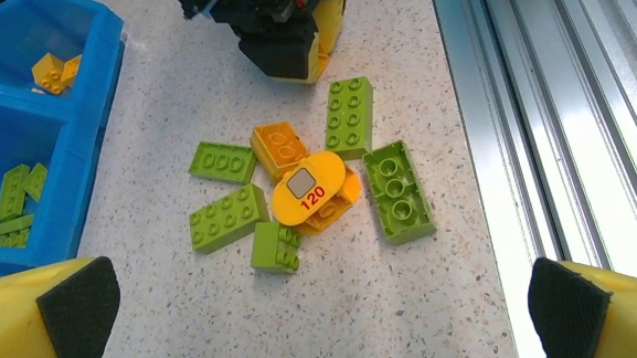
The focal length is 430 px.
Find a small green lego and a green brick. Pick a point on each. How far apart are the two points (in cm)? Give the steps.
Small green lego: at (276, 242), depth ≈ 29.8 cm
Green brick: at (401, 202), depth ≈ 28.3 cm
Gap in the image plane ≈ 8.9 cm
Depth gap = 29.8 − 28.3 = 1.5 cm
Total distance = √(gap in the image plane² + depth gap²) = √(8.9² + 1.5²) = 9.0 cm
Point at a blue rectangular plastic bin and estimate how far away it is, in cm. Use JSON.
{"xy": [16, 125], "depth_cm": 43.7}
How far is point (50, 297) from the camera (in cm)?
7.3
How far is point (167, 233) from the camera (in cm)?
38.5
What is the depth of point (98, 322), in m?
0.088
